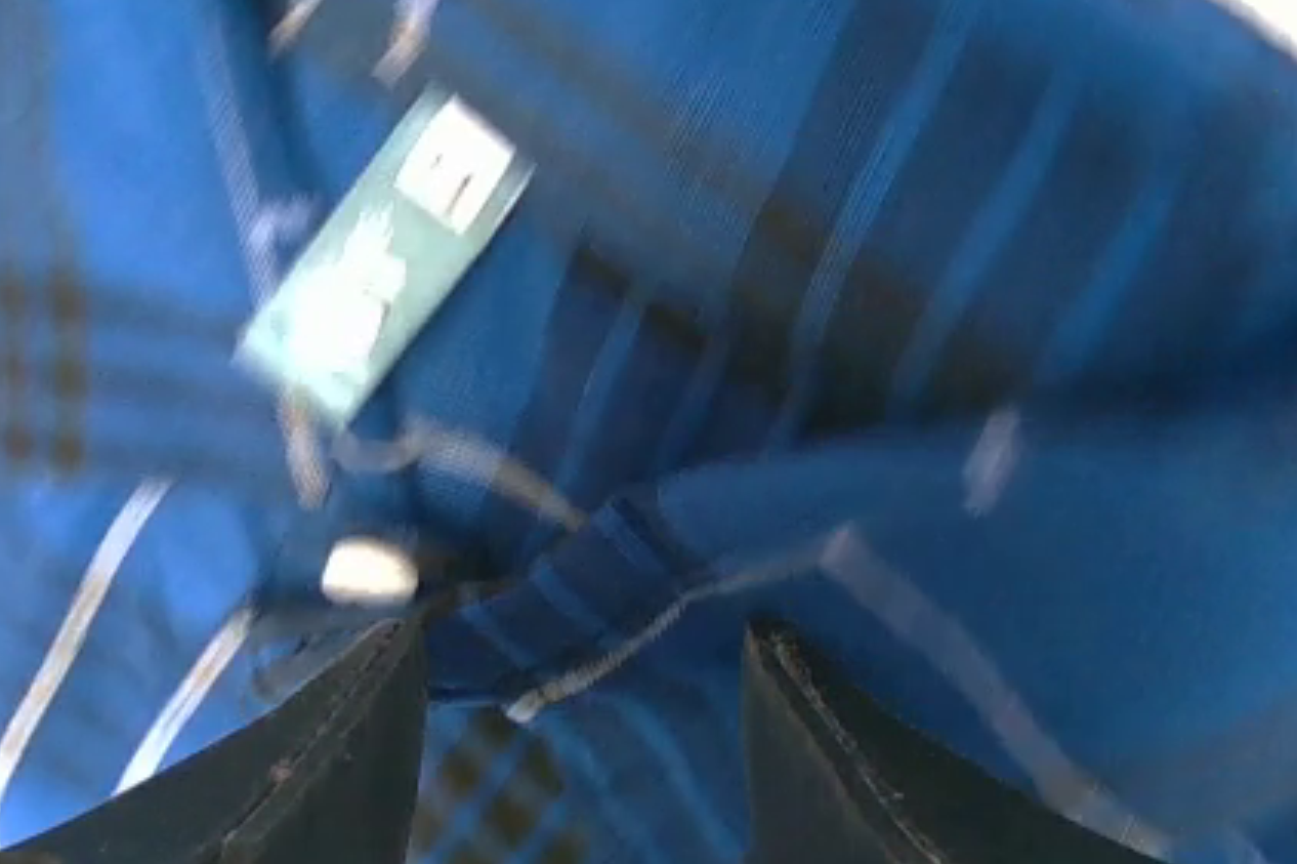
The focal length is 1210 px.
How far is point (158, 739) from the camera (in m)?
0.174
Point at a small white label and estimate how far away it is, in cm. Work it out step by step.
Location: (456, 167)
Opposite edges: (426, 212), (484, 125)
Size in the image = √((484 − 426)² + (212 − 125)²) = 105 px
Actual size ≈ 1.2 cm
Depth = focal length × actual size ÷ size in the image = 1210 × 1.2 ÷ 105 = 13.8 cm
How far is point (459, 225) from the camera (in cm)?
14.0
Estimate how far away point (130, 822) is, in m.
0.085
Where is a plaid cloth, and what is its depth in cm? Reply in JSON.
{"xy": [942, 305], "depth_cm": 12.9}
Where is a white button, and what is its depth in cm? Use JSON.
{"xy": [367, 573], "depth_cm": 15.7}
